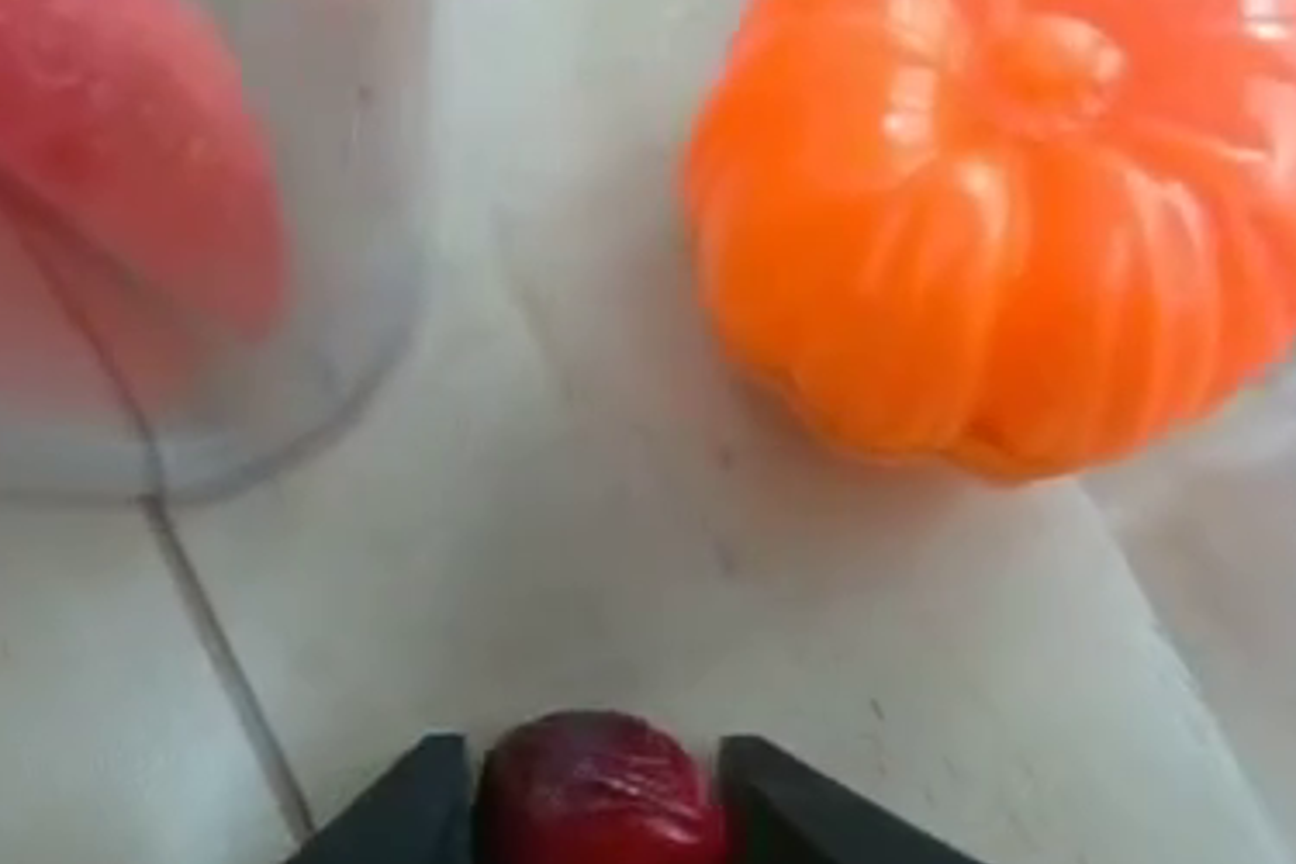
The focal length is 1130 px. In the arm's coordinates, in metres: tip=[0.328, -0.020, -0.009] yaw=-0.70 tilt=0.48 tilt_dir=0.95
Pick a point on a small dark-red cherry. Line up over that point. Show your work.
Small dark-red cherry: at (599, 834)
Spot straight below the gripper: (627, 789)
Offset right in the picture ≈ -0.003 m
Offset up in the picture ≈ -0.003 m
Picture right, in the arm's axes = (cos(yaw), sin(yaw)) = (cos(-0.70), sin(-0.70)) = (0.765, -0.644)
Picture up, in the arm's axes = (-sin(yaw), cos(yaw)) = (0.644, 0.765)
Move = offset right × picture right + offset up × picture up = -0.003 × (0.765, -0.644) + (-0.003) × (0.644, 0.765) = (-0.004, 0.000) m
Goal = tip + move = (0.328, -0.020) + (-0.004, 0.000) = (0.324, -0.020) m
Length of the move = √((-0.004)² + 0.000²) = 0.004 m
Lined up before the move (within 0.02 m)? 0.004 < 0.02, so yes
